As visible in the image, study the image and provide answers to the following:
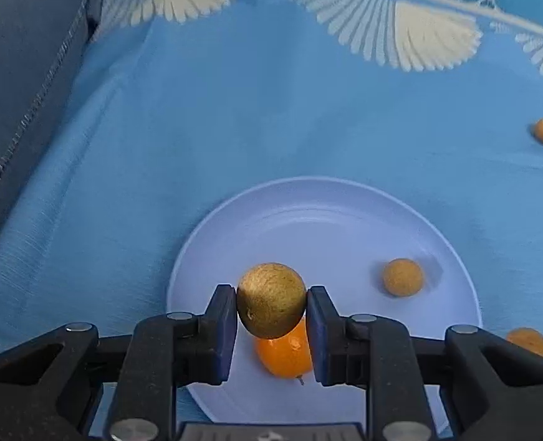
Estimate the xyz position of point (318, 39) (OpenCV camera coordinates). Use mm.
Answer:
(46, -178, 432)

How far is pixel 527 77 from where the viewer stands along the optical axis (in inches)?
18.05

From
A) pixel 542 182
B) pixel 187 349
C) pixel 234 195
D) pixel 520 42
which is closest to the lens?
pixel 187 349

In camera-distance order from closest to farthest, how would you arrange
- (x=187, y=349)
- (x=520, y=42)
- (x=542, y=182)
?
(x=187, y=349) → (x=542, y=182) → (x=520, y=42)

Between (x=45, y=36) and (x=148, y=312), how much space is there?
241 millimetres

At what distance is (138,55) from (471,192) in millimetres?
317

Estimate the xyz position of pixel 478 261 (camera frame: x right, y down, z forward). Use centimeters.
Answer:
(15.6, 3.3, 32.6)

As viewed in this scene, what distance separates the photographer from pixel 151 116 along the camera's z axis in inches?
13.98

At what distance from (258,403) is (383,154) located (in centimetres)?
22.5

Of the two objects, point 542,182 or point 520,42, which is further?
point 520,42

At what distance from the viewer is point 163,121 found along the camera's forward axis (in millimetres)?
355

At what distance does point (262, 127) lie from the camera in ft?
1.212

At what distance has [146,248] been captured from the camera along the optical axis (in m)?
0.291

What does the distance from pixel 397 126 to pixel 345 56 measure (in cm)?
9.3

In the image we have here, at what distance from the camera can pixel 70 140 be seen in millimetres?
315

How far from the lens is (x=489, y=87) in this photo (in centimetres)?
44.1

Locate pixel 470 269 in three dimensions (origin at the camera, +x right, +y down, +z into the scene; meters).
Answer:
(0.148, 0.038, 0.322)

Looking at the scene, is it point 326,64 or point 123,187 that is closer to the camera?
point 123,187

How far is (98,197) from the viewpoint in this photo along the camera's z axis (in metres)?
0.304

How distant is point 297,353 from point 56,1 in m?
0.339

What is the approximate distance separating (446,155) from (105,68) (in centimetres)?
31.1

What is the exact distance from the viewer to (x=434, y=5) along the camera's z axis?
0.496 m

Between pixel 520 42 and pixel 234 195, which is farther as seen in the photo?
pixel 520 42
